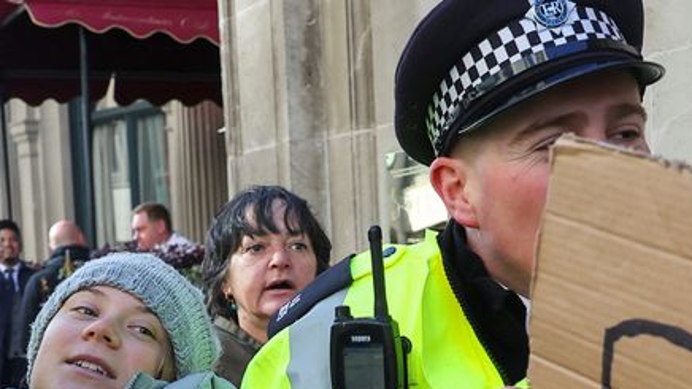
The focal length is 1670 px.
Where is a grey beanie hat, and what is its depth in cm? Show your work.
Position in the image: (151, 294)
Edge pixels: (61, 283), (210, 324)
Span in the image = √((210 - 61)² + (324 - 283)²) = 155 px
Real span ≈ 18.0 cm
Distance = focal length · real span / span in the image = 1670 · 18.0 / 155 = 193.9 cm
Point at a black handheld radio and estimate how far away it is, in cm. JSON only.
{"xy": [369, 381], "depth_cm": 144.9}
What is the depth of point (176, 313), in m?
1.929
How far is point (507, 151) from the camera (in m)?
1.446
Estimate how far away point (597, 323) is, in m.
1.129
